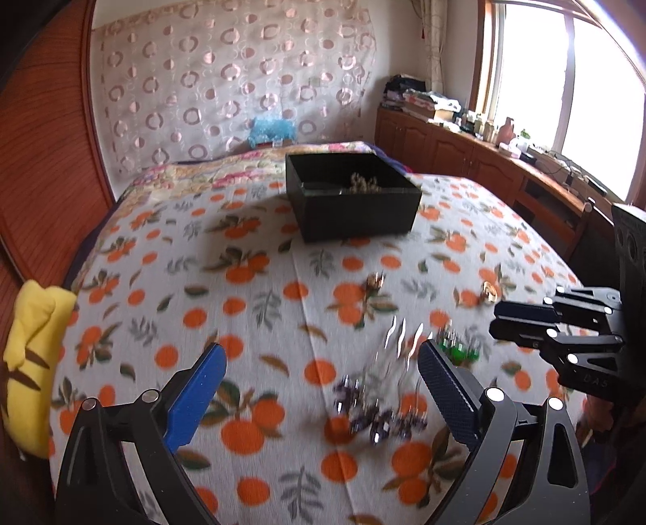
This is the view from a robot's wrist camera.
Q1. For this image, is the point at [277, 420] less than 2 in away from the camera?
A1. nope

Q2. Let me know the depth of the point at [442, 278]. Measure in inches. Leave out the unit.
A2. 8.9

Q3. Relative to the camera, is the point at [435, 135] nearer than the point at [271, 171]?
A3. nope

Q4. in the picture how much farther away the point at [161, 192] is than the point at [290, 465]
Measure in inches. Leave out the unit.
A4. 31.8

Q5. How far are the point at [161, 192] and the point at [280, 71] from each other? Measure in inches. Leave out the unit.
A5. 55.0

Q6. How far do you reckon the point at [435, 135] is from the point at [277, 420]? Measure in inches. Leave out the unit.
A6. 73.2

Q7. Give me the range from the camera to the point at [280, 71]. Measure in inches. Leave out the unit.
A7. 57.2

